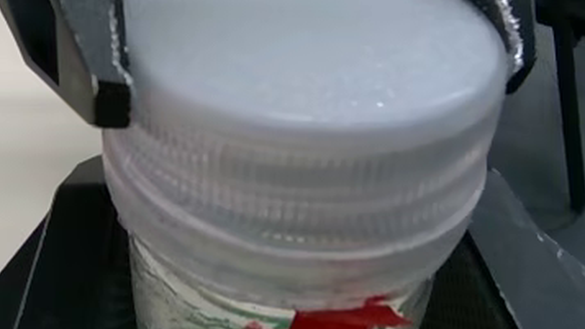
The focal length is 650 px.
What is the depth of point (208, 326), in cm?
6.1
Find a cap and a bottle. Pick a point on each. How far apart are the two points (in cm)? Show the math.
Cap: at (384, 81), depth ≈ 5.3 cm
Bottle: at (295, 172), depth ≈ 4.9 cm
Difference in the image plane ≈ 1.1 cm
Depth difference = 5.3 − 4.9 = 0.4 cm
Straight-line distance = √(difference in the image plane² + depth difference²) = √(1.1² + 0.4²) = 1.2 cm
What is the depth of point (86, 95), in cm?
6.0
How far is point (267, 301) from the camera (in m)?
0.055
